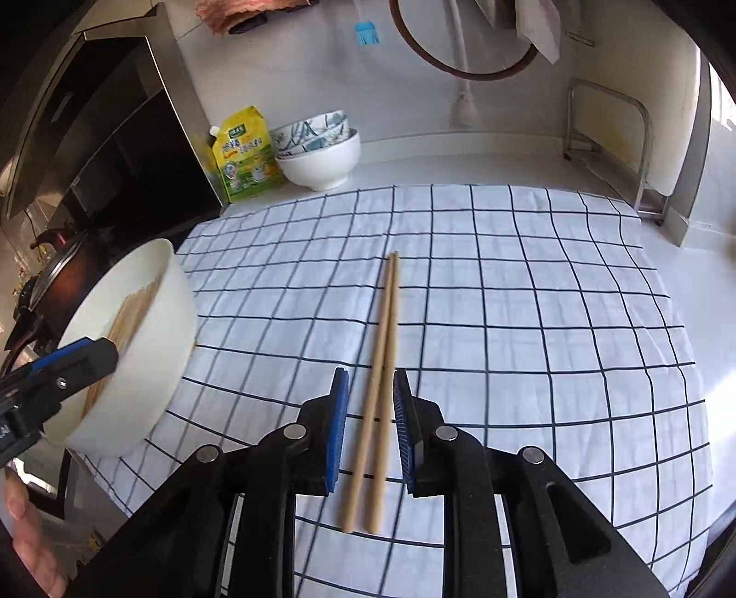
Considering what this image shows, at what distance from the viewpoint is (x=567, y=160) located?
0.361 metres

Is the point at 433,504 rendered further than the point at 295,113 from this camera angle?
No

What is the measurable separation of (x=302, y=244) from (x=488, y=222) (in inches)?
8.40

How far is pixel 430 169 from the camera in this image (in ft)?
1.306

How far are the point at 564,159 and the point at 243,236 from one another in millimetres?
560

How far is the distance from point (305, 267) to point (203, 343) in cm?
13.6

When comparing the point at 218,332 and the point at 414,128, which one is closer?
the point at 218,332

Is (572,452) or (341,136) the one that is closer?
(572,452)

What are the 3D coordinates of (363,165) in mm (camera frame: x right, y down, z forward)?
(-11, -263, 455)

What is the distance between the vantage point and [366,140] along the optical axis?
1.421 ft

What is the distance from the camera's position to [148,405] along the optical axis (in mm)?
181

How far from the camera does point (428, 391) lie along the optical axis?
181mm

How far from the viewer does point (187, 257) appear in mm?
380

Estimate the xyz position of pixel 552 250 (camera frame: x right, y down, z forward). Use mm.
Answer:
(182, -64, 236)

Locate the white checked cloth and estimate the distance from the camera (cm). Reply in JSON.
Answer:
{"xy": [528, 322], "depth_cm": 19.6}

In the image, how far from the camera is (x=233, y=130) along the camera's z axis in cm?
40.8

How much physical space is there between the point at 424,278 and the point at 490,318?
0.069 m

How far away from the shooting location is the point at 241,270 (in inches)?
12.61
